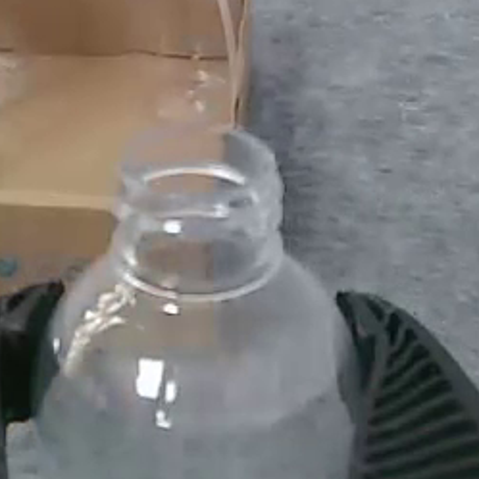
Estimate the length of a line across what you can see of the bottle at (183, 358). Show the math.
True size ≈ 4.1 cm
Opposite edges: (41, 358), (351, 358)
Size in the image = 351 − 41 = 310 px
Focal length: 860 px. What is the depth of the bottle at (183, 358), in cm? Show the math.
Depth = focal length × true size / size in the image = 860 × 4.1 / 310 = 11.4 cm
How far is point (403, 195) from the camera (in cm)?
31.1
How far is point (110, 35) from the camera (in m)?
0.38
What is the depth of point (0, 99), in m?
0.36
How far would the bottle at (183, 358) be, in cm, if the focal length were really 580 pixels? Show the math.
Depth = focal length × true size / size in the image = 580 × 4.1 / 310 = 7.7 cm
